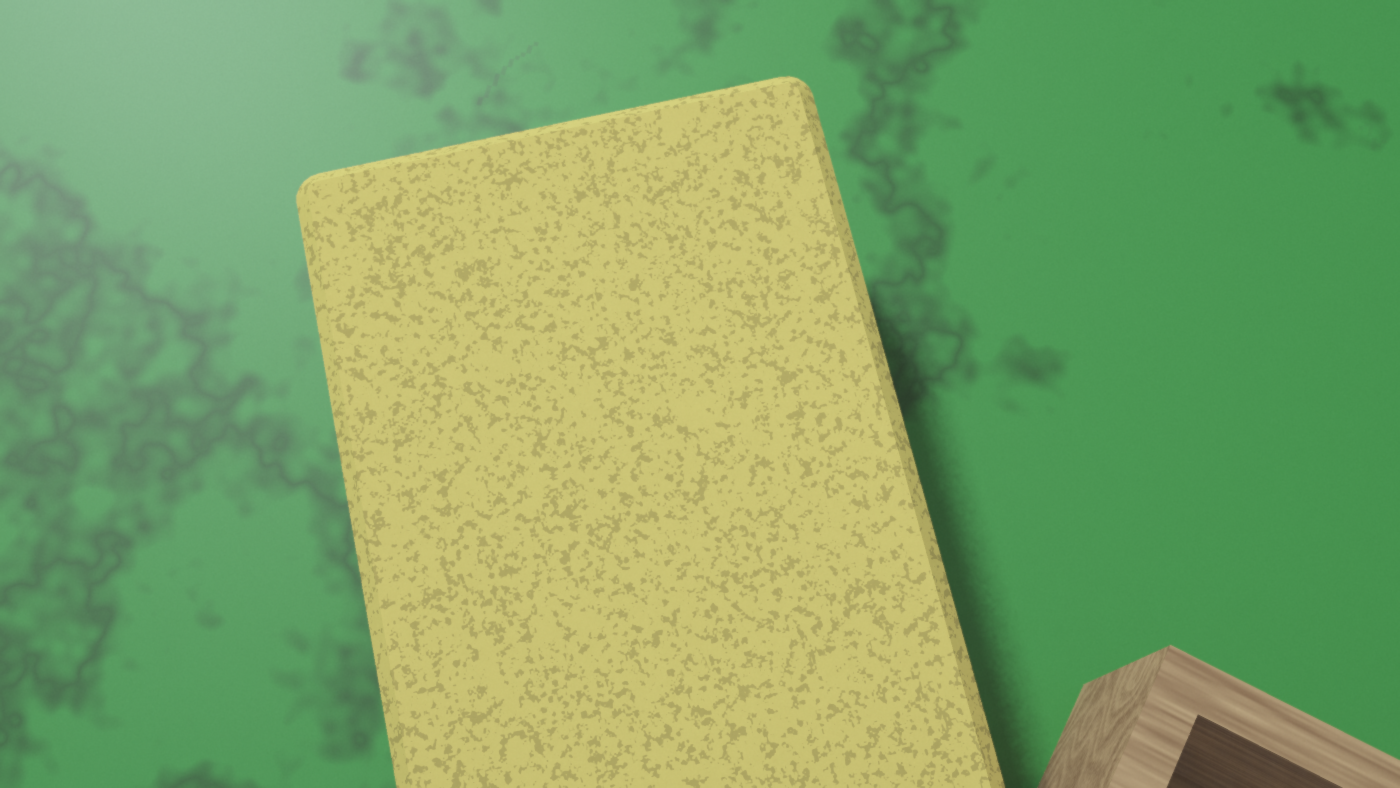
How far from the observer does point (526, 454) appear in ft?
0.641

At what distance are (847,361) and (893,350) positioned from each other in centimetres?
4.3

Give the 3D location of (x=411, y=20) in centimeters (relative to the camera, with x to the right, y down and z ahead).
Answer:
(-4.7, -6.1, 25.7)

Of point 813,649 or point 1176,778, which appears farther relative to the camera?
point 1176,778

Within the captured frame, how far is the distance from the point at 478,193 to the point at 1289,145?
0.131m

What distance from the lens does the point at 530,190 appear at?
0.206 metres

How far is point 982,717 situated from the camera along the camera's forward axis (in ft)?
0.617

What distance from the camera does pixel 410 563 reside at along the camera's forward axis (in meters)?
0.192

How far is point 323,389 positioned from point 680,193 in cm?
6.9

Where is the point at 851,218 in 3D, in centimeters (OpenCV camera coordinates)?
(2.4, -2.8, 24.7)

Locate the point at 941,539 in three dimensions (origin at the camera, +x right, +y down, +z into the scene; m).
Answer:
(0.036, 0.021, 0.232)

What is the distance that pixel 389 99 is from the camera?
0.828ft

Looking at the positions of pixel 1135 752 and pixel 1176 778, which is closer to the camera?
pixel 1135 752

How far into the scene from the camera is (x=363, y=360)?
0.199 meters

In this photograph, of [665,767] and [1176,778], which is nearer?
[665,767]

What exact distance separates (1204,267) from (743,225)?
0.273 ft

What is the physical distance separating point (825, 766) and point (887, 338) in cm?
7.8

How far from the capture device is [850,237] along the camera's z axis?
8.09 inches

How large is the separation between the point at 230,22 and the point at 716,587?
0.434 ft

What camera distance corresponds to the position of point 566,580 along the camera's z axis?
7.52 inches

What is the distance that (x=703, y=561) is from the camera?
192mm
